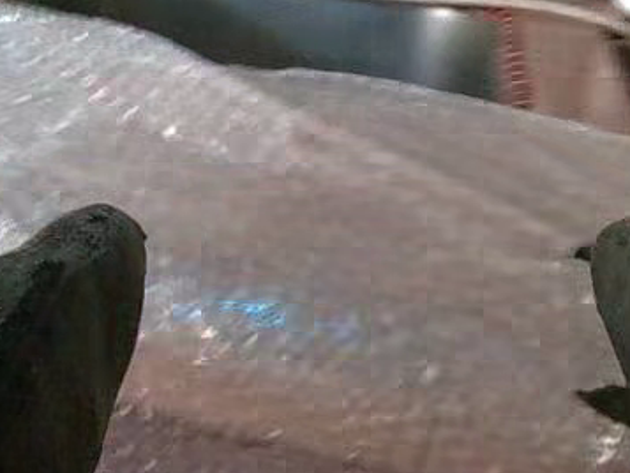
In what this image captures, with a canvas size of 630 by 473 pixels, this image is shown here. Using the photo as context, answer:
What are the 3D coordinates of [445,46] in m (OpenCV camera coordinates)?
(0.119, -0.175, 0.646)

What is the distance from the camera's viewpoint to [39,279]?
73mm

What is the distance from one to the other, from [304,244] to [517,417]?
0.090 metres

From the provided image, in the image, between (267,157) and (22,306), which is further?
(267,157)

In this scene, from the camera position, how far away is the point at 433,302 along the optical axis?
23.6cm

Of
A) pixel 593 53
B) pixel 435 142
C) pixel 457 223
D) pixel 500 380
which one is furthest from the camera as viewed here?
pixel 593 53

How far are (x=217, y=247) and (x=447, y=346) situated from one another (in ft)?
0.277

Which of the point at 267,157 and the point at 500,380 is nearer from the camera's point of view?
the point at 500,380

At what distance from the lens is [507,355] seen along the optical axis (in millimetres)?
227

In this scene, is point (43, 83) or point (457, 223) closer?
point (457, 223)

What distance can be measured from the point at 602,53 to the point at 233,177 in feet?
1.253

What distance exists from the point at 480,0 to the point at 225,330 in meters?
0.487

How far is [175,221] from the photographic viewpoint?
9.97 inches

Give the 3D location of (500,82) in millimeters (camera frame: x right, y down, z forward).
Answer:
(129, -108, 492)

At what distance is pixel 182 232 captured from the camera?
0.822ft

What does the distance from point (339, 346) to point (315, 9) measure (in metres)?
0.503

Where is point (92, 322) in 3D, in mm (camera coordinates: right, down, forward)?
(-26, 10, 81)

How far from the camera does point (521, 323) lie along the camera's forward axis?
23.3cm

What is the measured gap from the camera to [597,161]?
12.71 inches

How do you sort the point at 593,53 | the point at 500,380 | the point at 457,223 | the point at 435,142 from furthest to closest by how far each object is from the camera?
the point at 593,53, the point at 435,142, the point at 457,223, the point at 500,380

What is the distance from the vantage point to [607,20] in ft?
1.979

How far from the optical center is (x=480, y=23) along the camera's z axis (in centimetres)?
61.4

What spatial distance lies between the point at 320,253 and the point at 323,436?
63 millimetres
